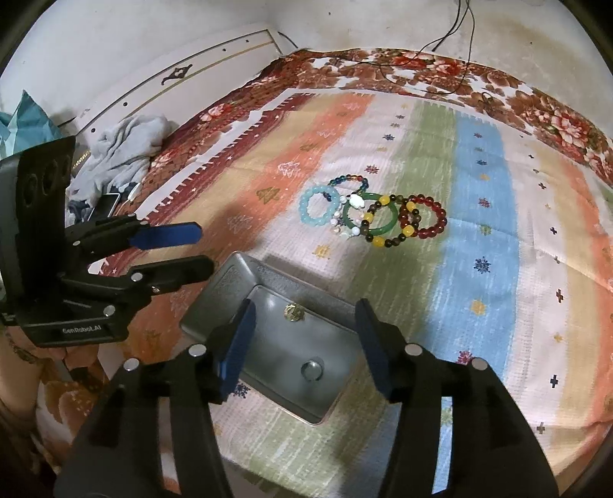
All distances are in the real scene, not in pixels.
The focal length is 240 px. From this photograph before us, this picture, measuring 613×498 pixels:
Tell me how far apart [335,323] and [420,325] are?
87 millimetres

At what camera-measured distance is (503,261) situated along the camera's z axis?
219 mm

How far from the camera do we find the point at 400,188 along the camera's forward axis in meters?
0.324

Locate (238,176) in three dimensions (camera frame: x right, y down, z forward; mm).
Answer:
(-127, -134, 412)

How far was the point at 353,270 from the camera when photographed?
258 mm

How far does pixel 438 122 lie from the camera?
1.372 feet

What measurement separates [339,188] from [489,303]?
0.260m

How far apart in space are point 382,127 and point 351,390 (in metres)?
0.469

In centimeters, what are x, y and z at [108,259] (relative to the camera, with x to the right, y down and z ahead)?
(-37.8, 2.2, 33.0)

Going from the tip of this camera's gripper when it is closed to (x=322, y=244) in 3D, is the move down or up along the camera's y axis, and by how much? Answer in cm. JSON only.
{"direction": "up", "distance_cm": 4.0}

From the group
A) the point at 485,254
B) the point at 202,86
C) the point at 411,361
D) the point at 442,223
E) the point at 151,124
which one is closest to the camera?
the point at 411,361

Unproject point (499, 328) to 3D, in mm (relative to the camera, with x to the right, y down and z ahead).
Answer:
(207, 87, 178)

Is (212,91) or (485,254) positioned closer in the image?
(485,254)

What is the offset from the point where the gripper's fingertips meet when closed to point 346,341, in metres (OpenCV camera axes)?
(0.037, 0.054, 0.083)

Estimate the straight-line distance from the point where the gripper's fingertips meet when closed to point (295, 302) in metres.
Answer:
0.117

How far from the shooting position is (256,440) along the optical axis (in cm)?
16.3

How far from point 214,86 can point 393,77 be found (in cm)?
69.0

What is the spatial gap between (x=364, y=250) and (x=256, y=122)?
0.483m

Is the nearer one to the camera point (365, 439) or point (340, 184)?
point (365, 439)

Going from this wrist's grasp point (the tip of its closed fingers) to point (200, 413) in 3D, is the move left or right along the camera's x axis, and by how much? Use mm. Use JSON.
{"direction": "left", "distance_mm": 29}

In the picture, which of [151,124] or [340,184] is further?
[151,124]

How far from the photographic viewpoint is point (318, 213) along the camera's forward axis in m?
0.319

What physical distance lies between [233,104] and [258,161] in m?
0.428

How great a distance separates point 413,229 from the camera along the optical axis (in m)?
0.265

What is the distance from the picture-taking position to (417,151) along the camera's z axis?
366mm

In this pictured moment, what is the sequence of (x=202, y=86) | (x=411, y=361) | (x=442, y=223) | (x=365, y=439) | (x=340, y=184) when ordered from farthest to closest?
1. (x=202, y=86)
2. (x=340, y=184)
3. (x=442, y=223)
4. (x=365, y=439)
5. (x=411, y=361)

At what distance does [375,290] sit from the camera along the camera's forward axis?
24.0 cm
